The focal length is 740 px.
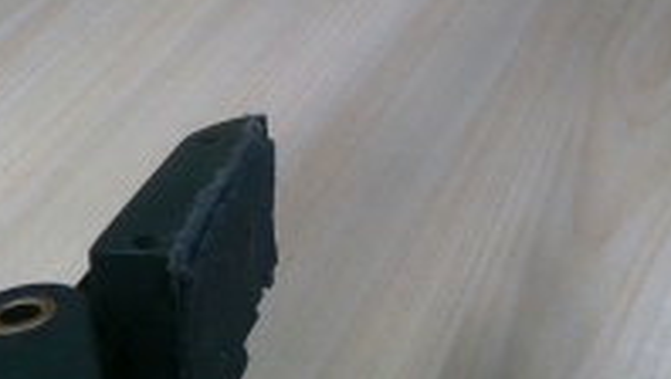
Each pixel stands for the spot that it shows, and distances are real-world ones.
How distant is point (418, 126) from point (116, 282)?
118mm

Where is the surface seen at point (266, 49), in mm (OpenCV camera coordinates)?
(-18, -38, 196)

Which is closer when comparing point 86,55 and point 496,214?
point 496,214

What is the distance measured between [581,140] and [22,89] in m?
0.140

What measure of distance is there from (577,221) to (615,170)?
18 mm

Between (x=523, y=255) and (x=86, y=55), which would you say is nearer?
(x=523, y=255)

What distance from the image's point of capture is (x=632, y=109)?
0.588 feet

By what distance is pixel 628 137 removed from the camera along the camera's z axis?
6.91 inches

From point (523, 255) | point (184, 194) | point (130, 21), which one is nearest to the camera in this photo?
point (184, 194)

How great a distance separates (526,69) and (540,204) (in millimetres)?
41

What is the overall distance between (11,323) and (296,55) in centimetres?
13.1

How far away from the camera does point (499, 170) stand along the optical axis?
173 millimetres

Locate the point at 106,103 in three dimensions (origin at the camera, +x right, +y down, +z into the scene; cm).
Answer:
(-5.6, -2.2, 19.0)

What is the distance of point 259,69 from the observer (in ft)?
0.632

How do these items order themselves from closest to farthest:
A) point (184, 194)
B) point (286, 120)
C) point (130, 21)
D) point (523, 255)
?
point (184, 194)
point (523, 255)
point (286, 120)
point (130, 21)

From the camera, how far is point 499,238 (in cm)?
16.3

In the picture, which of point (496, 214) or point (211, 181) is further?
point (496, 214)

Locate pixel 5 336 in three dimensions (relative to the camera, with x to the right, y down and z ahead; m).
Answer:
(-0.029, 0.013, 0.069)

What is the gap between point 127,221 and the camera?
0.078 meters

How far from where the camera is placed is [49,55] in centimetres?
19.9

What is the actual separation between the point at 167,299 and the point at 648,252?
12.2 centimetres

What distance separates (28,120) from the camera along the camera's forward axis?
188mm

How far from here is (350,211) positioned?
170mm
